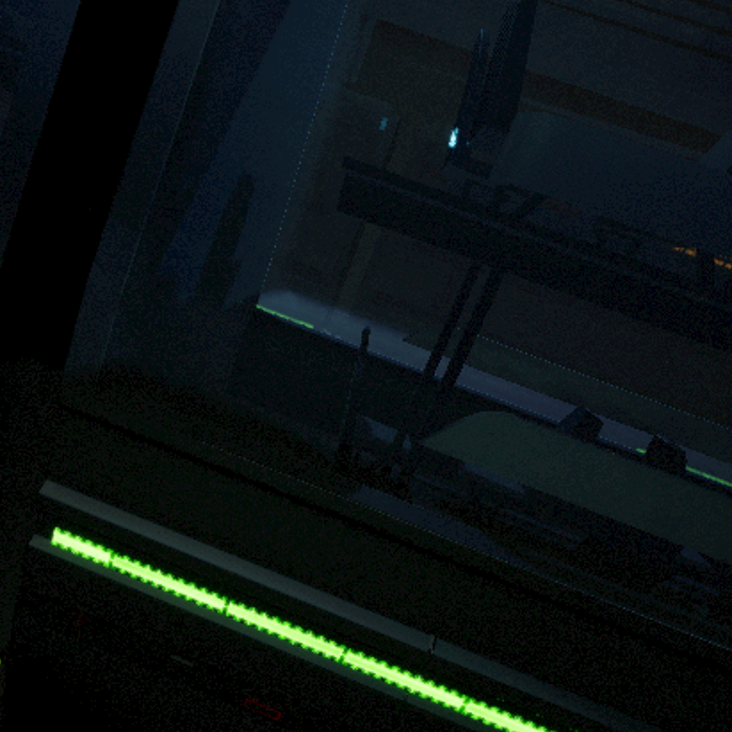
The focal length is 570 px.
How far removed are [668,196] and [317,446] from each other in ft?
9.65

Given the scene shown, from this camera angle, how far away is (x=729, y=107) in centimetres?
2445

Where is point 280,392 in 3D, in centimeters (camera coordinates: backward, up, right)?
(-467, -23, -73)

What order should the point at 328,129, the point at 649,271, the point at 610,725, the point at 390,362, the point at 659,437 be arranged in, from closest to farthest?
the point at 610,725
the point at 649,271
the point at 659,437
the point at 390,362
the point at 328,129

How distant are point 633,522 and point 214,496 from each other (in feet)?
5.17

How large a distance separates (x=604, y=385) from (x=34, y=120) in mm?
3995

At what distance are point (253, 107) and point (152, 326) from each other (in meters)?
1.15

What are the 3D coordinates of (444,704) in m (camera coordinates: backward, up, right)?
(-2.23, -1.32, 0.29)

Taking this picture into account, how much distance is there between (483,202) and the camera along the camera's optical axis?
4.17 m

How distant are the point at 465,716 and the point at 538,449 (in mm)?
1098

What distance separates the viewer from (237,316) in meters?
4.06

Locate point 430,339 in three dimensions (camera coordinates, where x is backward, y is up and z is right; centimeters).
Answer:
(-442, 19, 45)

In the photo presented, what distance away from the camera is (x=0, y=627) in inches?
116

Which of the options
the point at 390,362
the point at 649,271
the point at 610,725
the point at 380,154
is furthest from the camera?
the point at 380,154

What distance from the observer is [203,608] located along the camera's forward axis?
220 cm

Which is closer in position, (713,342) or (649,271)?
(649,271)

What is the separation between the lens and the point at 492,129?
2269 mm

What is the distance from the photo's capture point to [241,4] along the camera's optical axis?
2.07 meters

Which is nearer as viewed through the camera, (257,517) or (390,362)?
(257,517)

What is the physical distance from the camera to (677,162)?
2.03m

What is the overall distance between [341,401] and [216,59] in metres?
3.01

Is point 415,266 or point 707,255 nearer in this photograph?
point 707,255

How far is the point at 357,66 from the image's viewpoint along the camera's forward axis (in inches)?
955
